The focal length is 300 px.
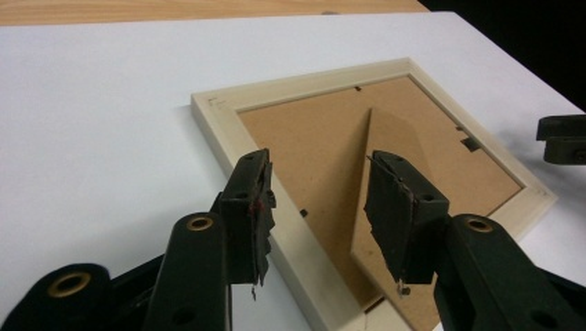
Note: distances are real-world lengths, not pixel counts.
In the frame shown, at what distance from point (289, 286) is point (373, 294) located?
0.157ft

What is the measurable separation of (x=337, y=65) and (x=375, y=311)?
24.5cm

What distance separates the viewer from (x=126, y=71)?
0.23 m

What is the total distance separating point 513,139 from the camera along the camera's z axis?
13.16 inches

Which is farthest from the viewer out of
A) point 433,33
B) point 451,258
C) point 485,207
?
point 433,33

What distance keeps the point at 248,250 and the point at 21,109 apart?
20.2cm

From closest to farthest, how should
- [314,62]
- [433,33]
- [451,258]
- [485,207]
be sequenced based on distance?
[451,258], [485,207], [314,62], [433,33]

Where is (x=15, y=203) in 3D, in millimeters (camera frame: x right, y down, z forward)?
(-146, 20, 157)

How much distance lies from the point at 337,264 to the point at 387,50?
30.0 centimetres

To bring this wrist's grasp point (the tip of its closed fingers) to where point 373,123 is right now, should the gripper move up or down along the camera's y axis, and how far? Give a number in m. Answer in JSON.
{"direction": "up", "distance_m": 0.040}

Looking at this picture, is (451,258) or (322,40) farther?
(322,40)

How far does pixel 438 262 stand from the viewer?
0.07m

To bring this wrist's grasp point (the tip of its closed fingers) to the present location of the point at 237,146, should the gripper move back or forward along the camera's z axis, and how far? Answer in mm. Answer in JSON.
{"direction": "forward", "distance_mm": 83}

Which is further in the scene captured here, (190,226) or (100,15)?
(100,15)

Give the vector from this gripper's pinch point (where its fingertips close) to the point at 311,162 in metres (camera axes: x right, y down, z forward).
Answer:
(0.003, -0.009, 0.099)

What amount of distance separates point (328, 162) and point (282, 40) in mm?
171

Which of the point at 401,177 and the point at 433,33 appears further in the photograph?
the point at 433,33

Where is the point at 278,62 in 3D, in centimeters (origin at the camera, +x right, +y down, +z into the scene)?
(-1.3, -10.1, 29.4)

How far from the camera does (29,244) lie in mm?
148

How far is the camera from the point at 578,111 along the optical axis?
0.42 metres

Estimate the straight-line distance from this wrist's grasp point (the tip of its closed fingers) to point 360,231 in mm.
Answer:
39

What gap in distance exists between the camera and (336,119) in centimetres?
24.5

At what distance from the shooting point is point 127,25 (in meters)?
0.26

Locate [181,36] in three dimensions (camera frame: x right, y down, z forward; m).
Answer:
(-0.102, -0.119, 0.275)

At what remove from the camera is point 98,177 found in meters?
0.18

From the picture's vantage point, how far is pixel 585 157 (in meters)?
0.24
